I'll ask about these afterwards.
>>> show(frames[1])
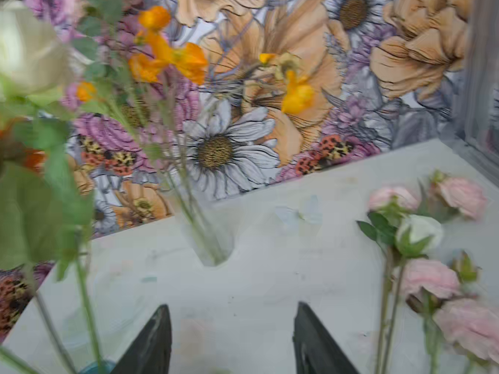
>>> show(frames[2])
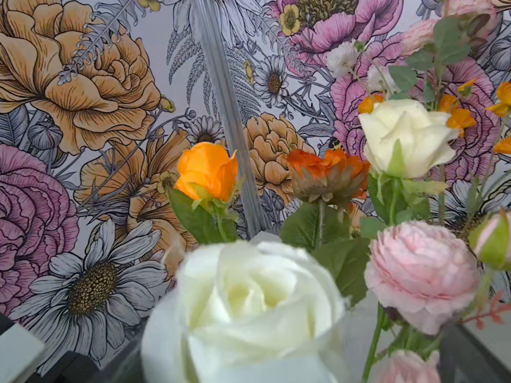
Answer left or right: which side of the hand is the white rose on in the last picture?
right
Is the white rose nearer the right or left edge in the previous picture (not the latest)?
left
